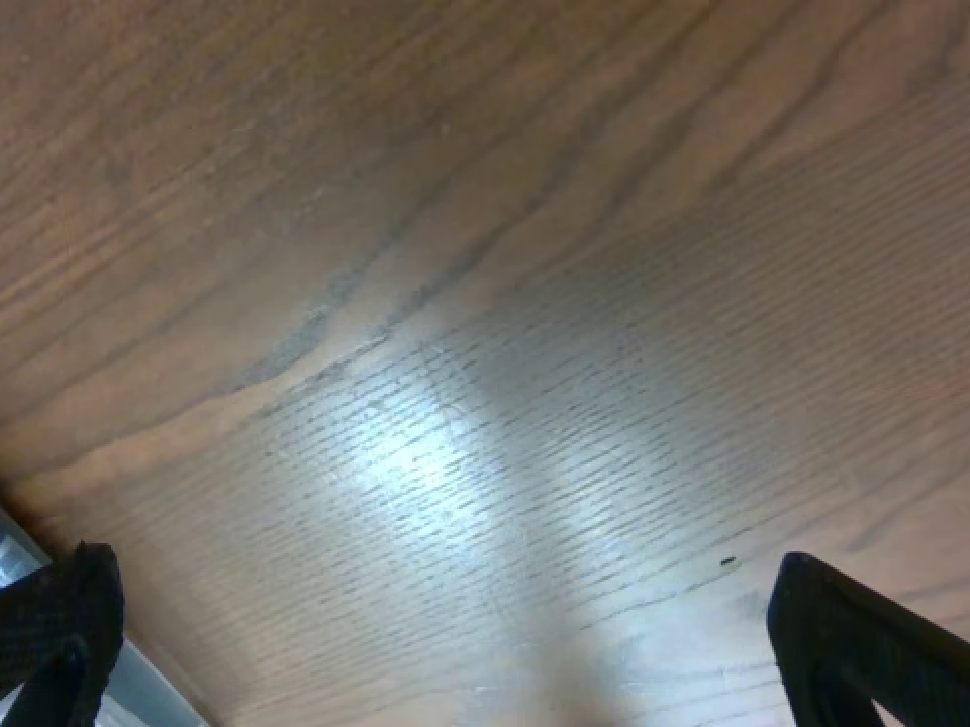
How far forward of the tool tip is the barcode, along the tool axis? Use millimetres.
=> 129 mm
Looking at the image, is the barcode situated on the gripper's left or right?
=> left
